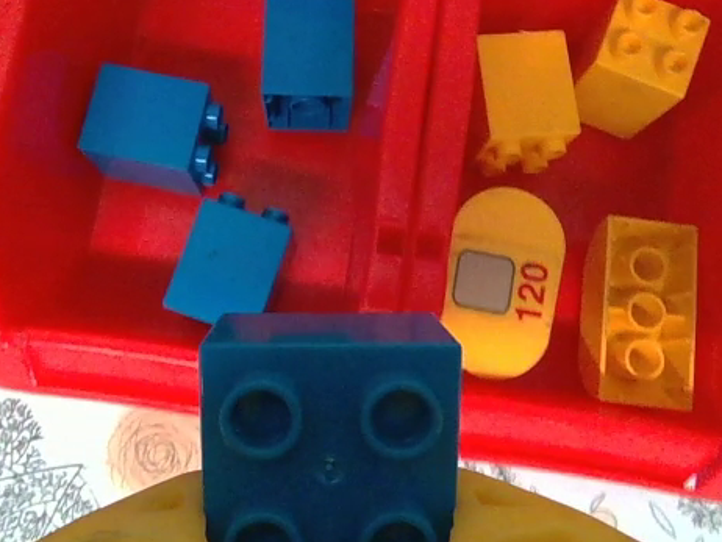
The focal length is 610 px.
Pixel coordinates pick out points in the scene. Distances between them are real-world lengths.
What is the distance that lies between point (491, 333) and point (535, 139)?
6.9 cm

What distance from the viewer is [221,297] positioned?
19.4cm

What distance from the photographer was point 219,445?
76mm

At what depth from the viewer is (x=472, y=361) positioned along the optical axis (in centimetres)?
19.7

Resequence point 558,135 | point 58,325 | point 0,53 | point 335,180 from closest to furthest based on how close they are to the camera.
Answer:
point 0,53, point 58,325, point 558,135, point 335,180

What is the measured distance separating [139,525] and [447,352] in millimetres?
43

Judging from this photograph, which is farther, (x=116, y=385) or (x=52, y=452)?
(x=52, y=452)

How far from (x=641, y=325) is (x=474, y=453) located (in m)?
0.07

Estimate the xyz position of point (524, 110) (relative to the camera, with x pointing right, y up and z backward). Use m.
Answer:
(0.055, 0.055, -0.212)

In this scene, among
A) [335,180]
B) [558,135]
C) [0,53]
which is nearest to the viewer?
[0,53]

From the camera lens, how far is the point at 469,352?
0.648 feet

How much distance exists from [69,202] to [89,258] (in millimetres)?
27

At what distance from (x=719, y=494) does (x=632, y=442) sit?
37mm

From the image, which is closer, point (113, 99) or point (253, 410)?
point (253, 410)

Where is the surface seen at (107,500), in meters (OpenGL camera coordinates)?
(-0.092, -0.083, -0.213)

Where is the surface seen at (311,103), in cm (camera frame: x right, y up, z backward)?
(-1.8, 6.1, -22.3)

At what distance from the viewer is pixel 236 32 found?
0.794ft

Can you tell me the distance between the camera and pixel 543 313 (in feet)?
0.66

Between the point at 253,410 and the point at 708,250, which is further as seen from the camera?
the point at 708,250

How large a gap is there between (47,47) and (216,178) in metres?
0.07

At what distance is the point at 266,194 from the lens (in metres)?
0.23

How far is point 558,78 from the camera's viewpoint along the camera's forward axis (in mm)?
215

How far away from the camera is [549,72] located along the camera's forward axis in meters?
0.21
